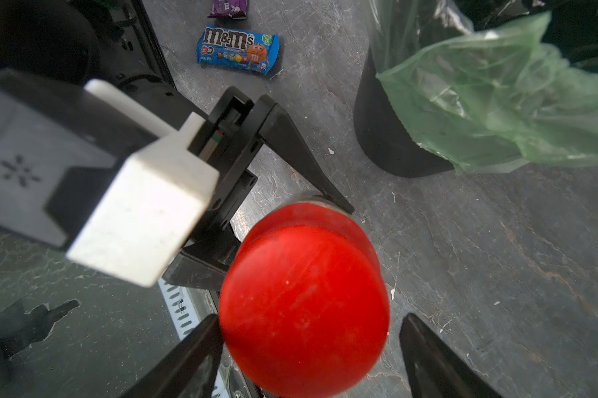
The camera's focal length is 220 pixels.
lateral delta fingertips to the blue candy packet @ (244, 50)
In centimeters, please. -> Left by 10.8cm.
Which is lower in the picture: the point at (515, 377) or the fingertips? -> The point at (515, 377).
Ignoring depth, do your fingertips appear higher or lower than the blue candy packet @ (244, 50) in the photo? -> Lower.
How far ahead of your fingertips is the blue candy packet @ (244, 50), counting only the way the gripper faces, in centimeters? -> About 34.0cm.
